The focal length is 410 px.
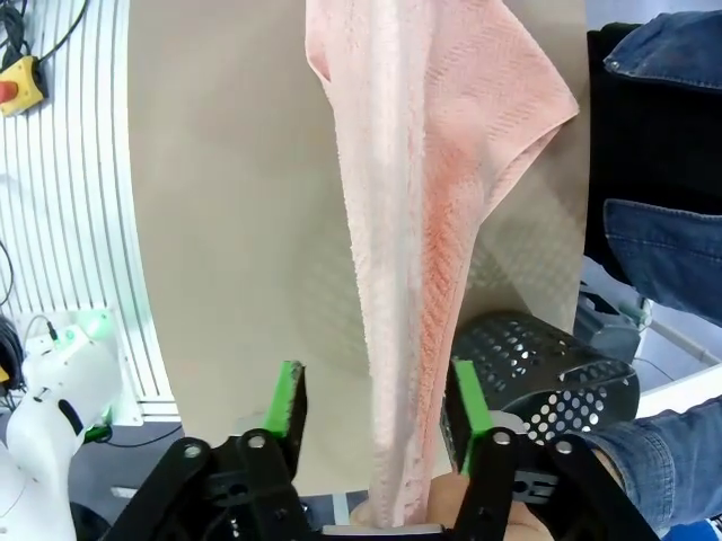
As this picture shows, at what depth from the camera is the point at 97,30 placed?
463 mm

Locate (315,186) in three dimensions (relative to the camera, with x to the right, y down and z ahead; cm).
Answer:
(-5.4, -10.3, 45.6)

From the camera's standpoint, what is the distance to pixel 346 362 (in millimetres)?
530

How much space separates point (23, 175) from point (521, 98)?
79.0 centimetres

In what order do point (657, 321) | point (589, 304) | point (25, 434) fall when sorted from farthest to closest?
point (657, 321) → point (589, 304) → point (25, 434)

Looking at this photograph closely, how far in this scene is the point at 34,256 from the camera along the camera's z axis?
0.552 m

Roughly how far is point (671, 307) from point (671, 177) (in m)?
0.190

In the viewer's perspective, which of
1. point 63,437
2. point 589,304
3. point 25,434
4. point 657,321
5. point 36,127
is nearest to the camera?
point 25,434

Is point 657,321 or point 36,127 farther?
point 657,321

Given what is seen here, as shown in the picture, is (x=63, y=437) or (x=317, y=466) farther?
(x=317, y=466)

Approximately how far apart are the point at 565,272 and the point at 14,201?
916 mm

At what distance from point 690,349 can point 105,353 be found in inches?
86.23

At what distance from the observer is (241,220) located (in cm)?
45.6

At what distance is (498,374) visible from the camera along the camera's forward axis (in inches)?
15.55

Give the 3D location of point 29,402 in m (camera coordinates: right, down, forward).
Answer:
(-0.466, 0.177, 0.413)

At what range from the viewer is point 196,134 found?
41.9cm

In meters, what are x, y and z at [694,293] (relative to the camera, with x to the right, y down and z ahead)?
(0.395, 0.020, 0.369)

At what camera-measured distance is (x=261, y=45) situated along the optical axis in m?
0.398

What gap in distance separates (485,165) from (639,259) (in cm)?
24.5

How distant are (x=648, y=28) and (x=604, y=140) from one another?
0.174 m

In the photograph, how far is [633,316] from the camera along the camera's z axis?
1.533m

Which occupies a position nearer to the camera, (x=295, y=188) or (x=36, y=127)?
(x=295, y=188)

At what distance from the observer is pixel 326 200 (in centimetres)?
46.1
